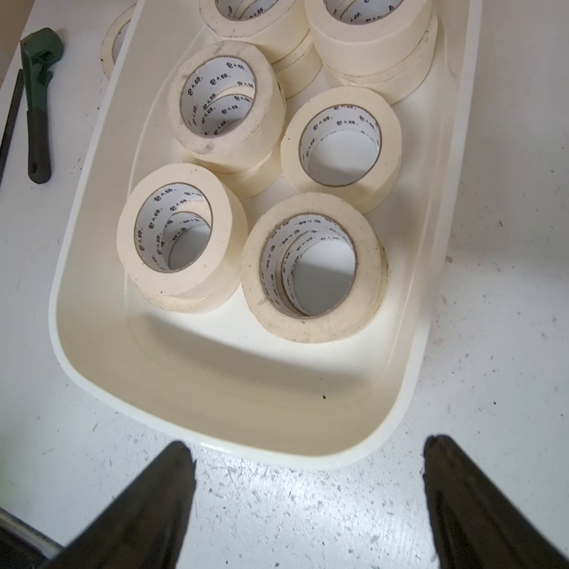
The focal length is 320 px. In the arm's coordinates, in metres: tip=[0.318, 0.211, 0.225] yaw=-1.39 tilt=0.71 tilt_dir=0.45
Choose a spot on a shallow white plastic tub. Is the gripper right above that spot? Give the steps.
Shallow white plastic tub: at (272, 399)
Going straight down, the gripper lands at: (356, 391)
Offset right in the image ≈ -0.081 m
Offset up in the image ≈ -0.011 m
Image right, in the arm's axes = (cos(yaw), sin(yaw)) = (cos(-1.39), sin(-1.39)) = (0.180, -0.984)
Image up, in the arm's axes = (-sin(yaw), cos(yaw)) = (0.984, 0.180)
Move = offset right * image right + offset up * image up = -0.081 * (0.180, -0.984) + (-0.011) * (0.984, 0.180) = (-0.025, 0.078) m
Target = tip + move = (0.318, 0.211) + (-0.025, 0.078) = (0.293, 0.289) m
Distance to move = sqrt((-0.025)^2 + 0.078^2) = 0.082 m
Lined up (within 0.02 m)? 0.082 >= 0.02, so no
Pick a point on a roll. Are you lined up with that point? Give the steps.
Roll: at (338, 109)
Going straight down, the gripper lands at: (356, 391)
Offset right in the image ≈ -0.008 m
Offset up in the image ≈ 0.252 m
Image right, in the arm's axes = (cos(yaw), sin(yaw)) = (cos(-1.39), sin(-1.39)) = (0.180, -0.984)
Image up, in the arm's axes = (-sin(yaw), cos(yaw)) = (0.984, 0.180)
Move = offset right * image right + offset up * image up = -0.008 * (0.180, -0.984) + 0.252 * (0.984, 0.180) = (0.247, 0.053) m
Target = tip + move = (0.318, 0.211) + (0.247, 0.053) = (0.565, 0.264) m
Distance to move = sqrt(0.247^2 + 0.053^2) = 0.253 m
Lined up (within 0.02 m)? 0.253 >= 0.02, so no
